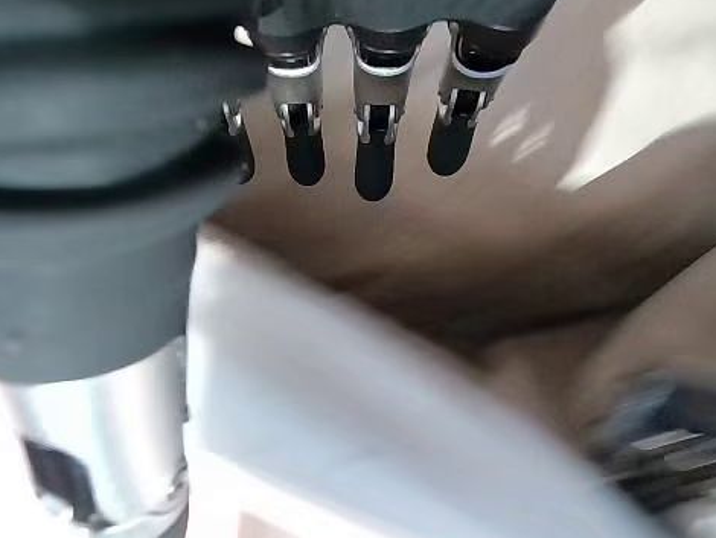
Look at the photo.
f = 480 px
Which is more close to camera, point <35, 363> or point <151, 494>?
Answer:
Point <35, 363>
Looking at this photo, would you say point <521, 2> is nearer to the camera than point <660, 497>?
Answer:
Yes
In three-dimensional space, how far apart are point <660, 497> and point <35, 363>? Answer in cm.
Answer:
~29.9 centimeters
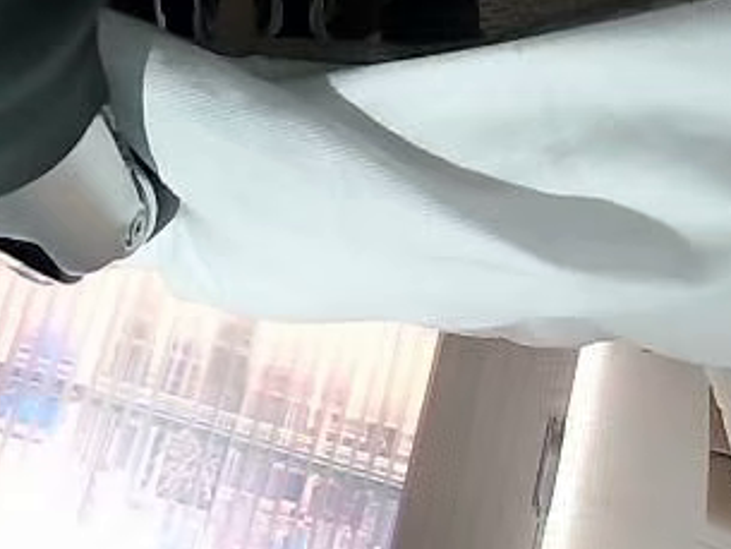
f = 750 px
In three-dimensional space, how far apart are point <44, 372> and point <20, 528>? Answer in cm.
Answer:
~31.0 centimeters
